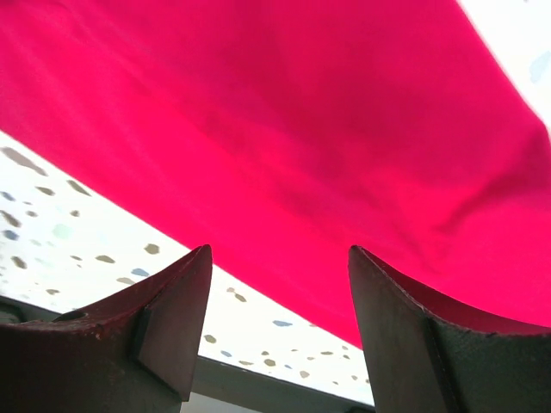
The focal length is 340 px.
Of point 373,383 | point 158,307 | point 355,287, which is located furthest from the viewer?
point 355,287

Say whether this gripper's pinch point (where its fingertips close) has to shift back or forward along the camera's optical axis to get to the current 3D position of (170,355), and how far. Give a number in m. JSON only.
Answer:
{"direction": "back", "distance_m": 0.055}

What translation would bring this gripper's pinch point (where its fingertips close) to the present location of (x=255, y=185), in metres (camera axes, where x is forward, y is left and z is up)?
(0.054, 0.015, 0.034)

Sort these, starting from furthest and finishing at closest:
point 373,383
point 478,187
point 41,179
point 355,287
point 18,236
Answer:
point 18,236 → point 41,179 → point 478,187 → point 355,287 → point 373,383

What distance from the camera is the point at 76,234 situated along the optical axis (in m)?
0.28

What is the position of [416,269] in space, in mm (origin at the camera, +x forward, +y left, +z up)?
(225, -89, -39)

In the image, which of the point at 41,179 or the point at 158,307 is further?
the point at 41,179

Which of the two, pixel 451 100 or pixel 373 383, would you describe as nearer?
pixel 373 383

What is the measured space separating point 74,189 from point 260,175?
143 millimetres

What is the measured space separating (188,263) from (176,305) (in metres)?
0.02

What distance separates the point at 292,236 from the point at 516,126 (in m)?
0.14

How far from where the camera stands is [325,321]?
0.29 meters

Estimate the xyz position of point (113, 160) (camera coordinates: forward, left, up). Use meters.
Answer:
(0.208, 0.105, 0.032)

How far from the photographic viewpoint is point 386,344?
3.76 inches

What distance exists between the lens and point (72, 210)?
257 millimetres

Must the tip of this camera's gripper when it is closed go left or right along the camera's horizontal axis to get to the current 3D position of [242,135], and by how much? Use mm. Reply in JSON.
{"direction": "left", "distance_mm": 20}

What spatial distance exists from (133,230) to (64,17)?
0.15 metres

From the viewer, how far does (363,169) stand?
0.18 m

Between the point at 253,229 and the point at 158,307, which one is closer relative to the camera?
the point at 158,307

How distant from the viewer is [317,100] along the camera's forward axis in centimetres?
16.1

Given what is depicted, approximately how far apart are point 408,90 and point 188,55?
10.1cm

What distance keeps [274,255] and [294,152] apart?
0.09 meters

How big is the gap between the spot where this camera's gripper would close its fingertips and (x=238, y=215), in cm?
8.0

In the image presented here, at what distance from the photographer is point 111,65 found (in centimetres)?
16.6

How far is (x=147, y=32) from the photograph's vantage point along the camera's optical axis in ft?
0.49

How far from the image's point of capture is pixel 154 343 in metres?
0.08

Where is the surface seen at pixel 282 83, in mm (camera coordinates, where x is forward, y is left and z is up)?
(158, 0, 60)
